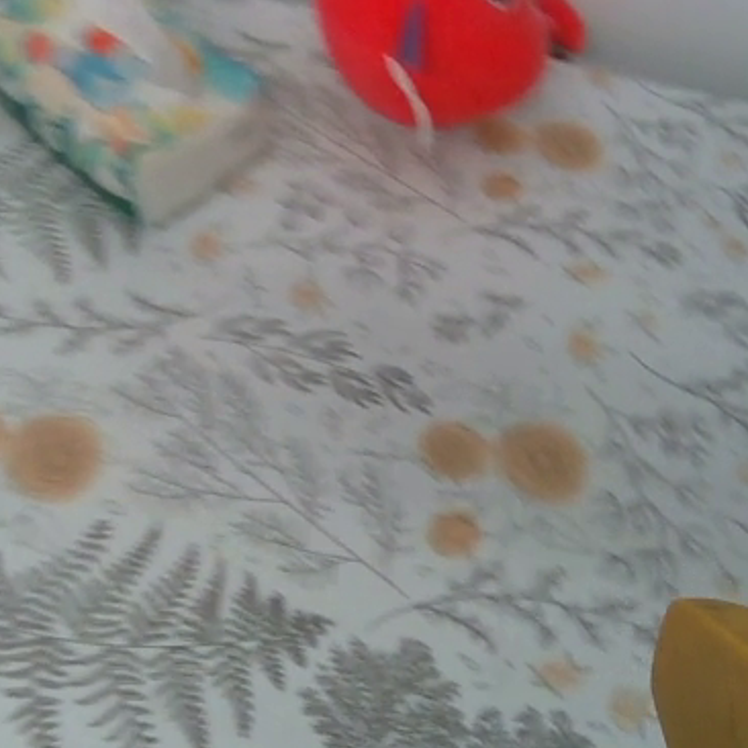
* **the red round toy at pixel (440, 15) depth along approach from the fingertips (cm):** 34.5
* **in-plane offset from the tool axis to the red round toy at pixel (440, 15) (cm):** 6.2 to the right, 4.6 up
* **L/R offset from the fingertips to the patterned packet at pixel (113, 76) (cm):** 9.4 to the left
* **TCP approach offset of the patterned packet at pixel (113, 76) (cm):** 33.4
